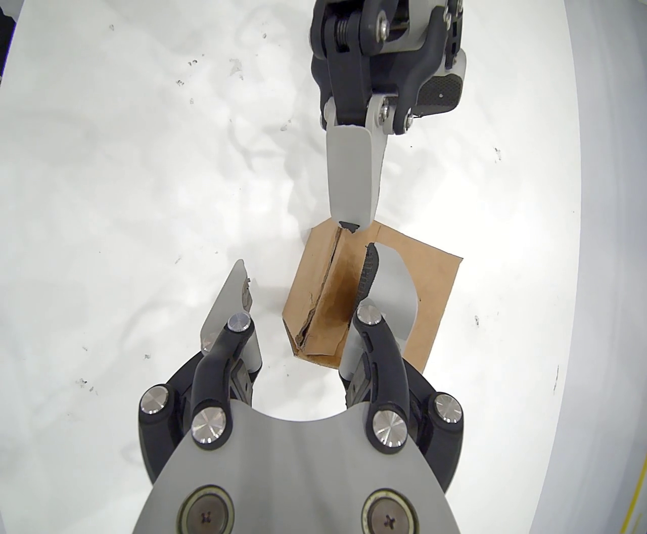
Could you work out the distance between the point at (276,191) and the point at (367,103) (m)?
Looks like 0.134 m.
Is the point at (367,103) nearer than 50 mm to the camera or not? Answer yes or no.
No
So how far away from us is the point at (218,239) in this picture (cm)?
The camera is 20.3 cm from the point at (218,239).
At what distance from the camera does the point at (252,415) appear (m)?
0.063 m or so.
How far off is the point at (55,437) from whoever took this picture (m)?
Approximately 0.184 m.
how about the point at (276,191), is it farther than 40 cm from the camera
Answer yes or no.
No
